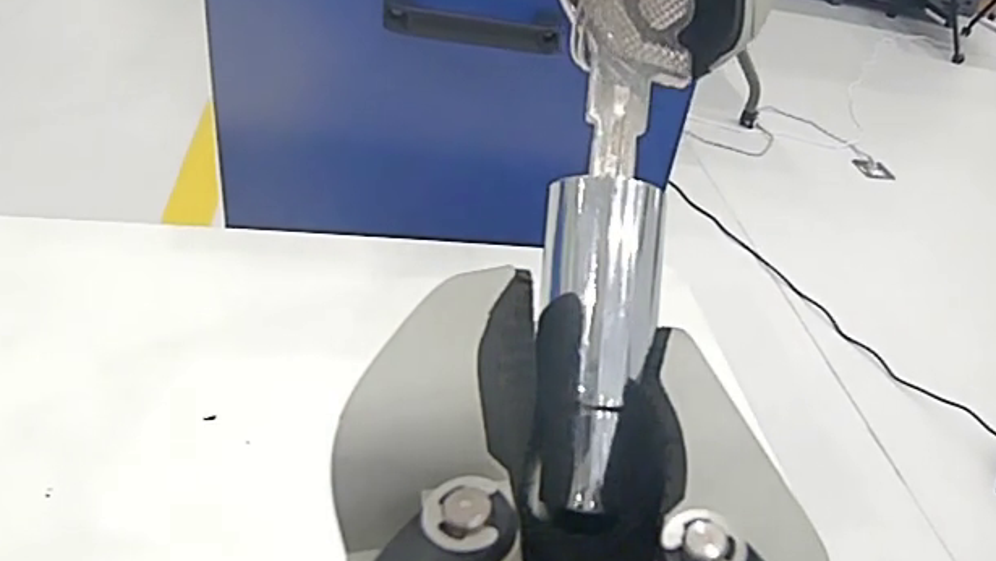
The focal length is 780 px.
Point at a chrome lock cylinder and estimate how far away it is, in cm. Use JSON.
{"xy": [603, 294], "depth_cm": 12.3}
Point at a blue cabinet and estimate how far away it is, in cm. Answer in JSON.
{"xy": [331, 29], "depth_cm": 60.9}
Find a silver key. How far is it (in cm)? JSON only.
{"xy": [622, 29], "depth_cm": 13.2}
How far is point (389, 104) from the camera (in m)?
0.65
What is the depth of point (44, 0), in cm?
226.9
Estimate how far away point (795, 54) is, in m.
3.45
